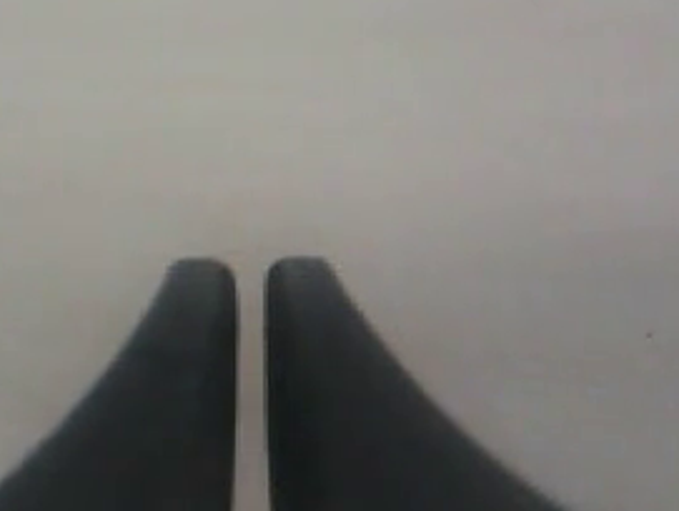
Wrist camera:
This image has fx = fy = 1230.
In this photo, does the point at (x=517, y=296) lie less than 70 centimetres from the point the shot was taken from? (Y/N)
Y

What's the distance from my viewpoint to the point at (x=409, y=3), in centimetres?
The point at (x=409, y=3) sits about 52.9 centimetres away.

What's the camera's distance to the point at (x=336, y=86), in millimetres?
I'd say 476 millimetres.

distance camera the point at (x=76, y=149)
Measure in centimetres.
The point at (x=76, y=149) sits about 43.7 centimetres away.

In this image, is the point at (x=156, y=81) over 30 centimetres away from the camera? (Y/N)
Y

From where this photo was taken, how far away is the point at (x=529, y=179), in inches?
I'd say 17.3 inches.

